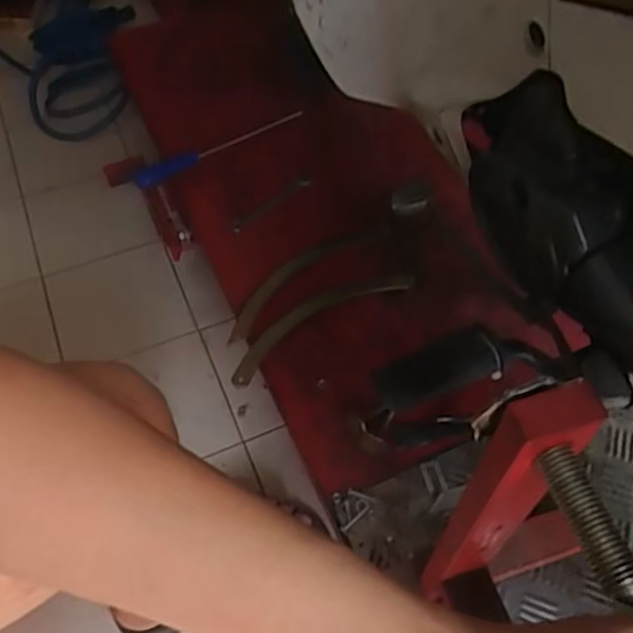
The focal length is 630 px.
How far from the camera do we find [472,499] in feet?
1.152

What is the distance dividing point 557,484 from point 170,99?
3.243ft

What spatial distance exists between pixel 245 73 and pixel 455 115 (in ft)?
1.767

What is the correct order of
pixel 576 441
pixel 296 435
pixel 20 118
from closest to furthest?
1. pixel 576 441
2. pixel 296 435
3. pixel 20 118

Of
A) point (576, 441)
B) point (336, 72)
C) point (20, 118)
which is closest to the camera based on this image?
point (576, 441)

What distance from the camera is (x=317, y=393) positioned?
0.691 metres

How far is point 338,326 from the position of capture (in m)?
0.742

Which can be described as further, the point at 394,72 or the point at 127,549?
the point at 394,72

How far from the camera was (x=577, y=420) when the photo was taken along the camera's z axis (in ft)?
0.910

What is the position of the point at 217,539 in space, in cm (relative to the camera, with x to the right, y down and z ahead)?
(-3.7, 8.3, 23.6)

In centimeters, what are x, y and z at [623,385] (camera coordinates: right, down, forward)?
(18.2, 4.1, 37.7)

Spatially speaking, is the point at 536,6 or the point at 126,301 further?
the point at 126,301

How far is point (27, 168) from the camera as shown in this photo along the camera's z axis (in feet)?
3.563

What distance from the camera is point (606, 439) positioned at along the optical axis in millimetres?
649

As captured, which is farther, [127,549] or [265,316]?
[265,316]

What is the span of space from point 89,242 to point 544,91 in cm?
86.4

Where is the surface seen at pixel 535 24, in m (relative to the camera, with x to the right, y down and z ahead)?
(0.136, -0.182, 0.395)

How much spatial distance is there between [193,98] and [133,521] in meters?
0.942

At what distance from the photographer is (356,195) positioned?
85.8 cm

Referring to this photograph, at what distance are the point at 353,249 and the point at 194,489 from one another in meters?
0.571

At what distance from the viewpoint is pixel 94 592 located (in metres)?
0.246

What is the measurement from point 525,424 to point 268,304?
487 millimetres

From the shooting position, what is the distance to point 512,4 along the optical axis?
1.351ft
